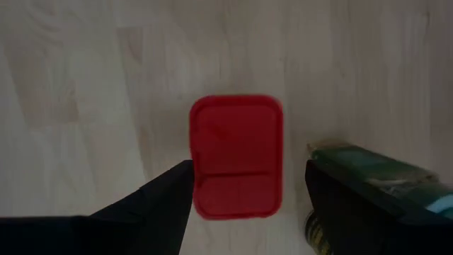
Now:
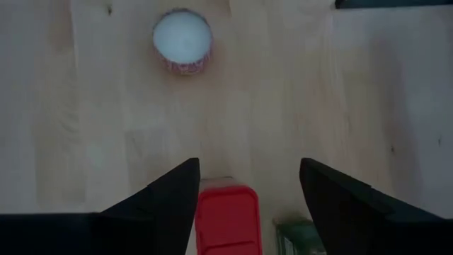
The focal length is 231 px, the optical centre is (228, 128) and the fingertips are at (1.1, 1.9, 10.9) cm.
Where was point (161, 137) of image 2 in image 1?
[165, 41]
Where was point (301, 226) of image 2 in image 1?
[348, 151]
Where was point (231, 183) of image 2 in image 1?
[245, 94]
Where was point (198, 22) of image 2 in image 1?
out of view
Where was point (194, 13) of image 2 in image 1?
out of view
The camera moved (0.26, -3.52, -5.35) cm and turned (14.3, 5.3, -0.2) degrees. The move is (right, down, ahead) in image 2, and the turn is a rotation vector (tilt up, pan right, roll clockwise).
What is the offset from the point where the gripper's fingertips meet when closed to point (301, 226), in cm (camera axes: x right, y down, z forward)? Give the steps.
Same point in image 1: (348, 151)
Lens distortion: small
Corrected for the turn = (348, 151) rotated by (-14.3, -5.3, 0.2) degrees = (328, 210)
Shift in x = 328 - 301 = 27 px
Pixels from centre = 328 - 228 = 100 px
Depth = (focal length × move right - pixels from centre × move ahead) / shift = (231 × 0.26 - 100 × (-5.35)) / 27 = (60.06 - (-535)) / 27 = 595.06 / 27 = 22.0 cm
Right of the camera = (x - centre x) × depth / focal length = (301 - 228) × 22.0 / 231 = 7.0 cm
Down from the camera = (y - centre y) × depth / focal length = (226 - 128) × 22.0 / 231 = 9.3 cm
Offset = (right, down, depth) - fingertips = (7.0, 9.3, 22.0) - (1.1, 1.9, 10.9) = (5.9, 7.4, 11.1) cm
Between the fingers? no
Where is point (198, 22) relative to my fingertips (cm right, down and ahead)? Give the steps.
Same point in image 1: out of view, so can't triangulate
Estimated depth ≈ 22.6 cm
Right of the camera = (x - centre x) × depth / focal length = (198 - 228) × 22.6 / 231 = -2.9 cm
Down from the camera = (y - centre y) × depth / focal length = (22 - 128) × 22.6 / 231 = -10.4 cm
Offset = (right, down, depth) - fingertips = (-2.9, -10.4, 22.6) - (1.1, 1.9, 10.9) = (-4.0, -12.3, 11.7) cm
Between the fingers? no
